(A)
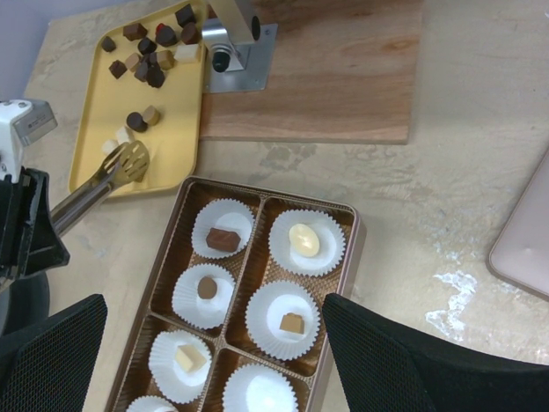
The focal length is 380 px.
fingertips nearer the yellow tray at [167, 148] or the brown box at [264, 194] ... brown box
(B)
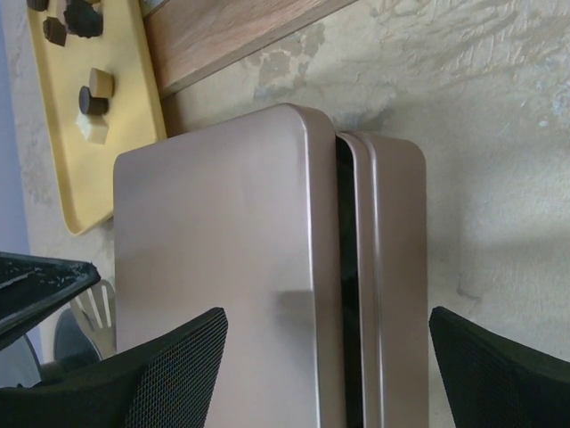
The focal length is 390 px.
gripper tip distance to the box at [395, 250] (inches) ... 1.8
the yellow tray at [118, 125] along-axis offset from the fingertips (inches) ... 9.3
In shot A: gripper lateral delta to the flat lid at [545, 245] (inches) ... right by 10.8
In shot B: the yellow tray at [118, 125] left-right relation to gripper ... left
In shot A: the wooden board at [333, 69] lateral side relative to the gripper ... right
